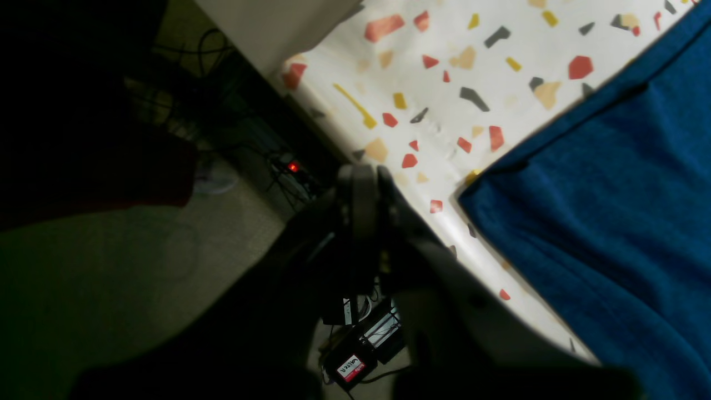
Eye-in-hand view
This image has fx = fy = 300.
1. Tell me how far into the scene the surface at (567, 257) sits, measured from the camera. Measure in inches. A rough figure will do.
Its depth is about 7 inches.
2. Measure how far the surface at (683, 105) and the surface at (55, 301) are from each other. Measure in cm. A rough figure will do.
Roughly 155 centimetres in a straight line.
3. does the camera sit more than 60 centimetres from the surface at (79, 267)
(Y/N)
Y.
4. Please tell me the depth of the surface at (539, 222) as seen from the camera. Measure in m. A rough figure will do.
Looks like 0.17 metres.
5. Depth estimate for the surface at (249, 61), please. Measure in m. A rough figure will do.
The camera is 0.17 metres from the surface at (249, 61).
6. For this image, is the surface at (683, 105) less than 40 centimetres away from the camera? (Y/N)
Y.
